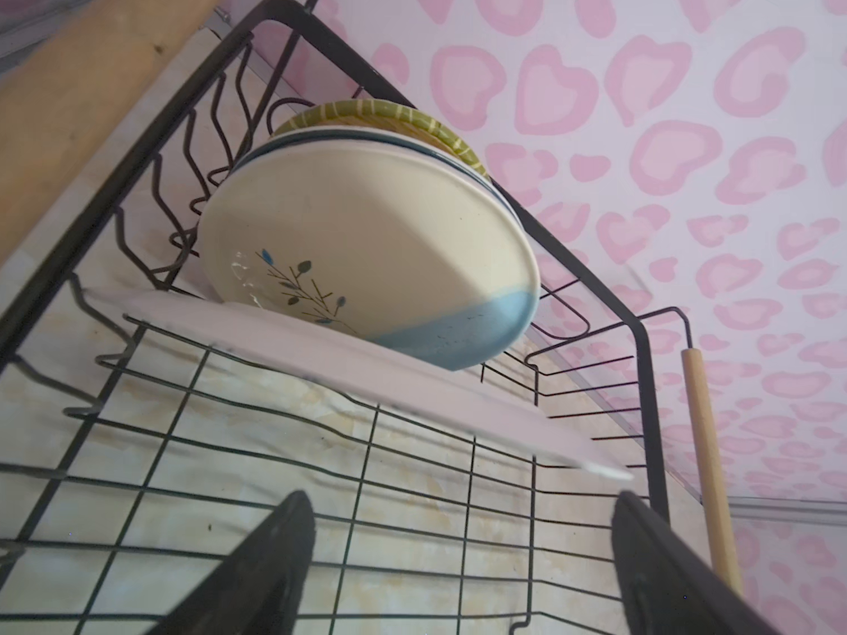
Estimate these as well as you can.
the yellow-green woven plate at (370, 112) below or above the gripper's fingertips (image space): above
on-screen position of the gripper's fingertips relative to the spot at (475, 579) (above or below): above
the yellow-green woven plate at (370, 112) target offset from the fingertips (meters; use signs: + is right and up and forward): -0.043, +0.081, +0.157
